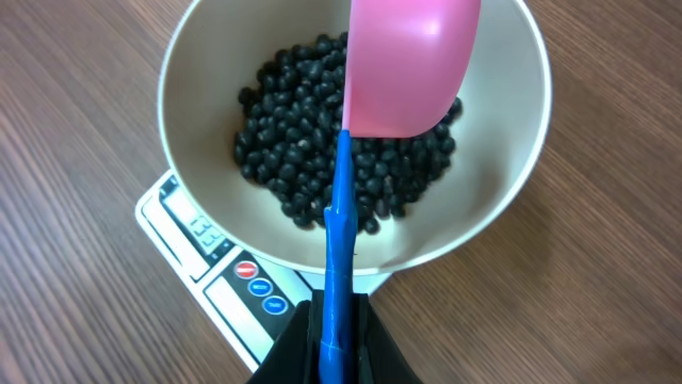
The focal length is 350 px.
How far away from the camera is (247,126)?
0.199 metres

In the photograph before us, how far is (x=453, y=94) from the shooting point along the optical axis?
0.378 ft

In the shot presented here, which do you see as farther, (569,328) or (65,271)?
(65,271)

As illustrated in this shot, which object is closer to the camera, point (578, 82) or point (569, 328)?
point (569, 328)

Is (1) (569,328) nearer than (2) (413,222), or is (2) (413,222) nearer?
(2) (413,222)

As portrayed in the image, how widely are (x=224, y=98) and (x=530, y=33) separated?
153mm

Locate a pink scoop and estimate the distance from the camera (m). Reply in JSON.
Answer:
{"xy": [410, 64], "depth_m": 0.108}

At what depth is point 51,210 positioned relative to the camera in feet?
0.852

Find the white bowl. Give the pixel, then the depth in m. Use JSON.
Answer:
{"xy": [188, 74], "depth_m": 0.167}

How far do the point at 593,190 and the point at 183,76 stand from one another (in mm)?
256

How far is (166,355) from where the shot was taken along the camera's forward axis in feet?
0.748

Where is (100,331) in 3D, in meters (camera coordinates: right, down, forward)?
(-0.163, 0.096, 0.236)

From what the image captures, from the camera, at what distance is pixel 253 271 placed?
215 mm

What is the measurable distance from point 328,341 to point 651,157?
0.879ft

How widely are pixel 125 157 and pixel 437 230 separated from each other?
23.8cm

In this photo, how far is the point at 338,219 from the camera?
0.299 feet

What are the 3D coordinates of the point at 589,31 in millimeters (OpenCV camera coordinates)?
(186, -118, 252)

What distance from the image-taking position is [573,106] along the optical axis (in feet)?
0.788

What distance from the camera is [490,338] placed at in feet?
0.696
